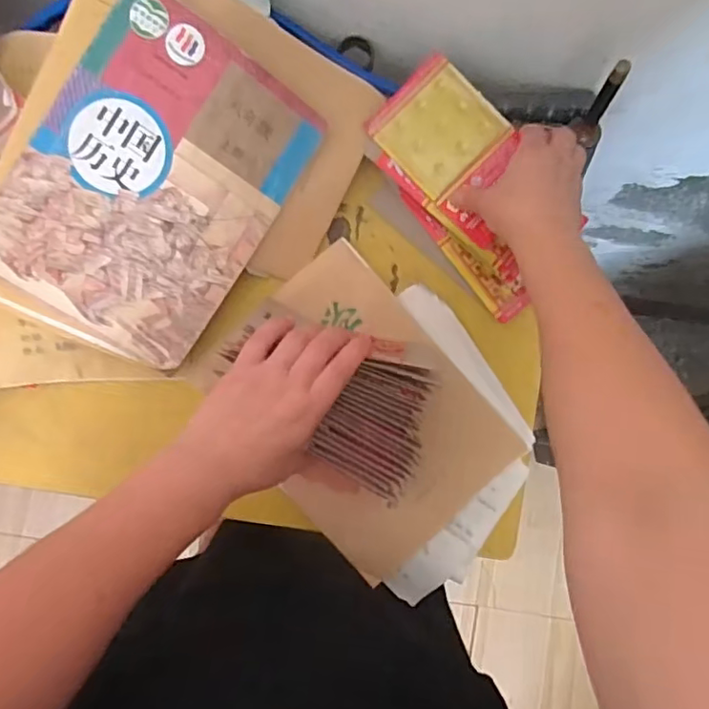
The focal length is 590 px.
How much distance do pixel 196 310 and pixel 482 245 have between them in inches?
10.21

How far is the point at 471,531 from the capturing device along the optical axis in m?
0.543

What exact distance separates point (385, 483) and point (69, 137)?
362 mm

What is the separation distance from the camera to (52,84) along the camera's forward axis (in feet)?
1.481

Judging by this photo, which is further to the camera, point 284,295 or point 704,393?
point 704,393

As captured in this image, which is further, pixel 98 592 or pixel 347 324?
pixel 347 324

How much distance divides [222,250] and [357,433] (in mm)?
190

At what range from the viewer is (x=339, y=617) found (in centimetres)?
50.4

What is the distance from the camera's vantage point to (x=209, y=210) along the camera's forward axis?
1.585ft

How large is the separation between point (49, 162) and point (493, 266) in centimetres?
37.6

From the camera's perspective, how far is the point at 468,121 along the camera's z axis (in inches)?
19.84

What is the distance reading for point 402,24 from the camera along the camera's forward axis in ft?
1.654

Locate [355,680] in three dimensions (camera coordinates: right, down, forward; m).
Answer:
(0.001, 0.259, 0.470)

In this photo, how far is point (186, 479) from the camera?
1.177 ft

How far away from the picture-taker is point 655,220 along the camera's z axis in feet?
2.799

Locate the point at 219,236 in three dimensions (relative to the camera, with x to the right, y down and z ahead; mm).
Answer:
(-112, -99, 490)

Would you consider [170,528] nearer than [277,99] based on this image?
Yes

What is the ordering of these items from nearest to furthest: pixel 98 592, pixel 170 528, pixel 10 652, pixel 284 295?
pixel 10 652
pixel 98 592
pixel 170 528
pixel 284 295

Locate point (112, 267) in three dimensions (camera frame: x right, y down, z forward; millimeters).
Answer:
(-196, -71, 480)

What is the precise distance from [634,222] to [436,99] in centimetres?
51.2

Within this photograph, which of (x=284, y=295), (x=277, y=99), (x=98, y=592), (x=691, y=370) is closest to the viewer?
(x=98, y=592)

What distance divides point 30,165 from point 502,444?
1.499 feet

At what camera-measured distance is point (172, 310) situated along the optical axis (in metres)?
0.499
